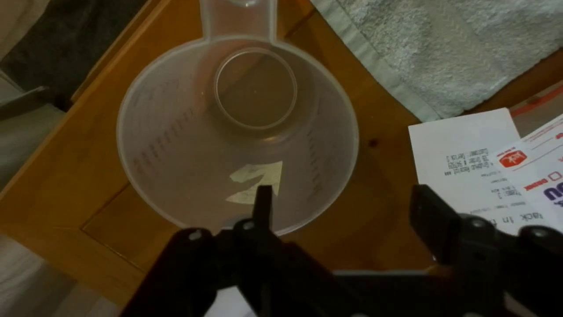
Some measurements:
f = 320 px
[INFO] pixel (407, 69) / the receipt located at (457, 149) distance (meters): 0.081
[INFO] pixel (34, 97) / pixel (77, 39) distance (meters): 0.257
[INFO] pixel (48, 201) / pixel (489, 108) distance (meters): 0.454
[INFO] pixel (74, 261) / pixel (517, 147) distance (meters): 0.483
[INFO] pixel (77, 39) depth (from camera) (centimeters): 118.7
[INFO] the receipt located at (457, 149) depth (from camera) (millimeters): 275
